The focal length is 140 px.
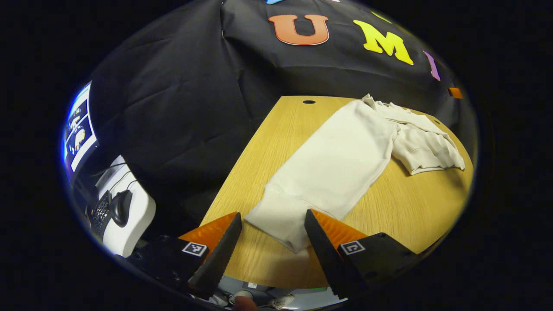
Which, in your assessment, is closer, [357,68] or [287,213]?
[287,213]

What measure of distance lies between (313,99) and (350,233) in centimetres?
57.4

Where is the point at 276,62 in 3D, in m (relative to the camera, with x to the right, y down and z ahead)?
(0.002, -0.532, 0.520)

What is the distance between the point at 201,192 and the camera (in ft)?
2.373

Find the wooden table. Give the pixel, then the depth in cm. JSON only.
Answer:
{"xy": [276, 143], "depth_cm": 26.3}

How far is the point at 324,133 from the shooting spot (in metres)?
0.252

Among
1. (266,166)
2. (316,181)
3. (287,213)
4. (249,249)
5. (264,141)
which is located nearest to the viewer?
(249,249)

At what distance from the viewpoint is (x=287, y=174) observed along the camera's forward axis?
0.184m

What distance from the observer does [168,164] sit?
530mm

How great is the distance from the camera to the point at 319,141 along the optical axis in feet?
0.774

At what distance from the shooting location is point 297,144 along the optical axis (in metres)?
0.253

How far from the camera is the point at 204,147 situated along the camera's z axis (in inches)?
24.82

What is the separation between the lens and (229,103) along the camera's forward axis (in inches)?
24.04

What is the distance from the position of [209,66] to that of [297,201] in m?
0.704

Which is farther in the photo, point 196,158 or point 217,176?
point 217,176

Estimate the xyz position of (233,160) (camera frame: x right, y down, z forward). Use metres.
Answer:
(-0.249, 0.012, 0.780)

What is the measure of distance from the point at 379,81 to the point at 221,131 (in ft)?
2.877

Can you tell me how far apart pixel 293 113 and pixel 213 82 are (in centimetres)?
43.8
